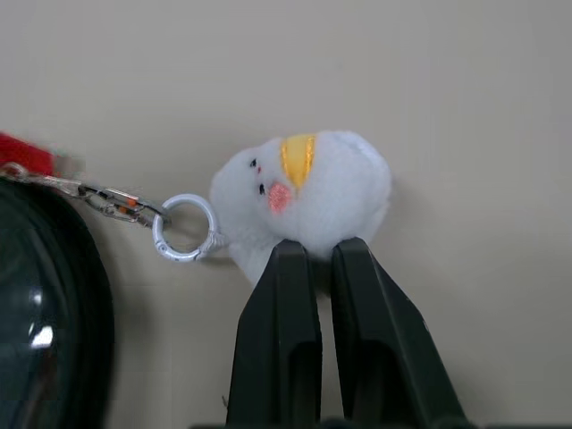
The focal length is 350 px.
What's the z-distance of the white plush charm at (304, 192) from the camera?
Around 3.5 inches

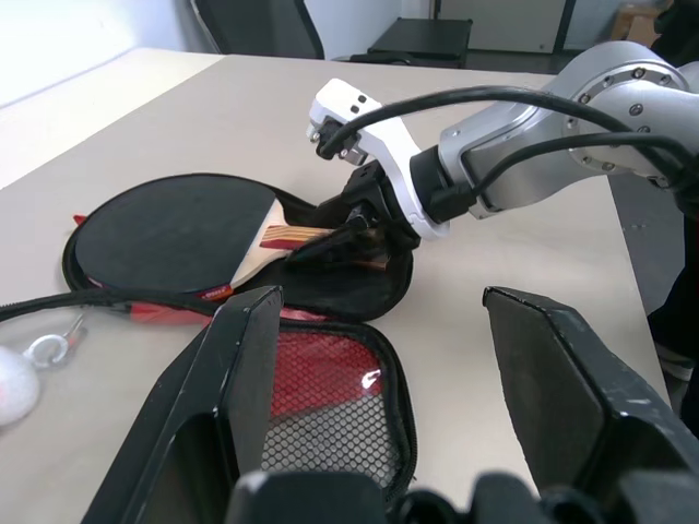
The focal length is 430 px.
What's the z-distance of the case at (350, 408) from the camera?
Around 9.2 inches

